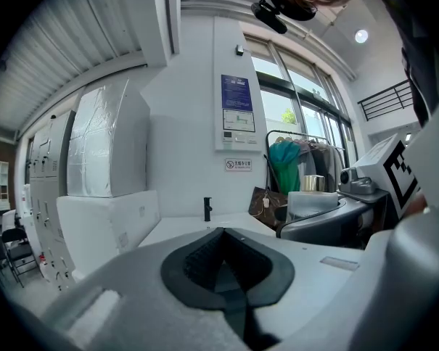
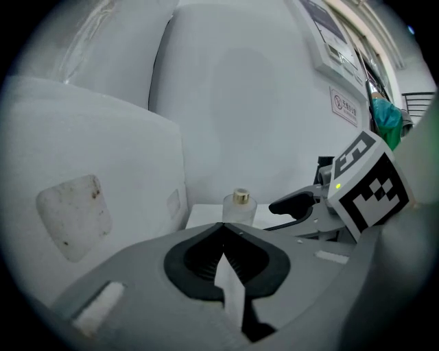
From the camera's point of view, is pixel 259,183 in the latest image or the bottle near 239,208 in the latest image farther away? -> pixel 259,183 in the latest image
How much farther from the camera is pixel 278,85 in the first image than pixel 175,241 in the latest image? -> 126.1 cm
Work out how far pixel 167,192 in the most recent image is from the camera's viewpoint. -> 18.7 cm
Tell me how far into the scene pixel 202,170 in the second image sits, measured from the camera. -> 28.3 cm
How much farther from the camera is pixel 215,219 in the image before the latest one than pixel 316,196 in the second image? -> 65.5 cm
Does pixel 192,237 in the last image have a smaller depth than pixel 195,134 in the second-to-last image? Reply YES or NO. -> YES
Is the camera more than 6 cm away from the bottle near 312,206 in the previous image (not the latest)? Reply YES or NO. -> YES
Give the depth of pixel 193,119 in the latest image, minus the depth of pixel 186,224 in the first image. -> -43.1 cm
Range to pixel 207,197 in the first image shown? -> 75.4 cm
